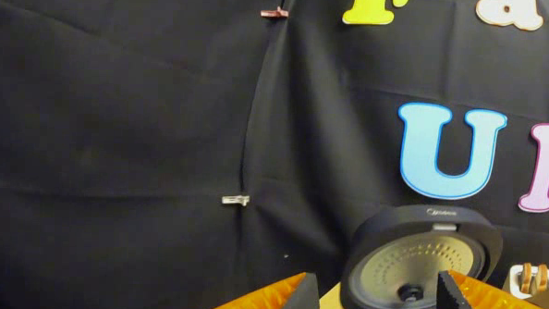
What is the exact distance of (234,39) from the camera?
0.90 m

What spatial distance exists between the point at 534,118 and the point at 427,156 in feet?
1.20

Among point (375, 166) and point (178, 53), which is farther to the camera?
point (375, 166)

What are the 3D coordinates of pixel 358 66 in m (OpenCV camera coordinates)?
(0.261, -0.330, 0.898)

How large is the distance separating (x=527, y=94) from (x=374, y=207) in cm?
63.0

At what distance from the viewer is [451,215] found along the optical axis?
30.8 cm

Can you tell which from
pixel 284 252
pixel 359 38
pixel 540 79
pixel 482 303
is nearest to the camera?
pixel 482 303

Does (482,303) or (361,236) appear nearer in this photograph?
(482,303)

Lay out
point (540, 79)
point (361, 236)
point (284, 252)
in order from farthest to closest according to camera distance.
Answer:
point (284, 252) > point (540, 79) > point (361, 236)

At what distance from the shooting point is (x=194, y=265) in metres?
0.89

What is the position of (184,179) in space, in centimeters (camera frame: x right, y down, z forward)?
(-27.2, 8.4, 85.0)

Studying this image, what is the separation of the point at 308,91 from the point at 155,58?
515 mm

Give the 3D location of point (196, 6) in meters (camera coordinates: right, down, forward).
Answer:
(-0.266, -0.466, 0.749)

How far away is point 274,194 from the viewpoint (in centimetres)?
103.8

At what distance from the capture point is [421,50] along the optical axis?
788 millimetres

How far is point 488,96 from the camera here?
68.0cm

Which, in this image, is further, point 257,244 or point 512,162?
point 257,244

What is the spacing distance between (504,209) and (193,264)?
98.9 cm

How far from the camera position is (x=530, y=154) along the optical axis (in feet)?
2.00

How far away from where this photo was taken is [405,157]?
0.82 meters

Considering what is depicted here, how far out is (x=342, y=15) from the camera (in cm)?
92.1

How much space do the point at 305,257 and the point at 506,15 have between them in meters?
1.18

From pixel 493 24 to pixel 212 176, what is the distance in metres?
1.06
